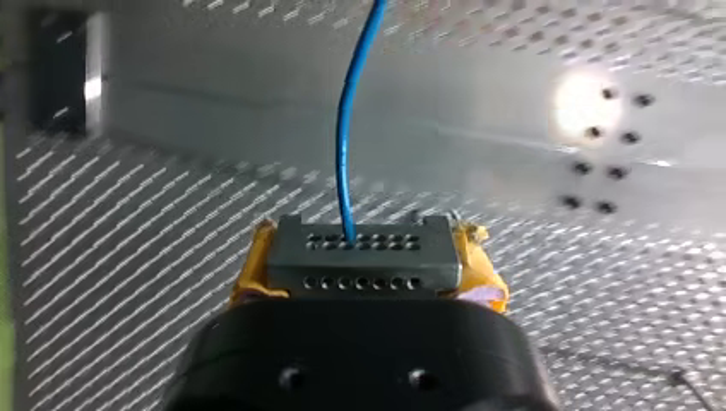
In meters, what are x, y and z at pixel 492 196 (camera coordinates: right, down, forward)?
(0.115, -0.021, 0.465)

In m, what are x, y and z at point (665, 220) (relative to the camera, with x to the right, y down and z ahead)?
(0.268, 0.000, 0.462)

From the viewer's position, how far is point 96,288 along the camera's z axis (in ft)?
1.701

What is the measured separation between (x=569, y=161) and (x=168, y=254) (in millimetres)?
382

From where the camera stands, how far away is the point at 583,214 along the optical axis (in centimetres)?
46.6

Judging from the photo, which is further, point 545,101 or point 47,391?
point 47,391

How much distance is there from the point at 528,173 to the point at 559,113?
0.056 m

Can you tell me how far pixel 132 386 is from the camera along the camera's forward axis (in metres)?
0.553

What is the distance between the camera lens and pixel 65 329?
536 mm

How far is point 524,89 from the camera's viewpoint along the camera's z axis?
17.07 inches

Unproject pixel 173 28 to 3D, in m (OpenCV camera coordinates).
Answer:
(-0.160, -0.160, 0.433)

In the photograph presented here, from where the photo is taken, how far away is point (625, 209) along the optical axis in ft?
1.514

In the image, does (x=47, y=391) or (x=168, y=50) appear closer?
(x=168, y=50)

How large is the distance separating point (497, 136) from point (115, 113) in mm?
337

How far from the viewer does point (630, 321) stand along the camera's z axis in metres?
0.497

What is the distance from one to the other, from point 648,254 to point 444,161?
206mm

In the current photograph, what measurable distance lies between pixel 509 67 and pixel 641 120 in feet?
0.395

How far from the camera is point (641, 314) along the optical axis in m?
0.493

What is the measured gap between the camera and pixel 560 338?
50.6 centimetres

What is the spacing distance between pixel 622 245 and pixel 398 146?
224 mm
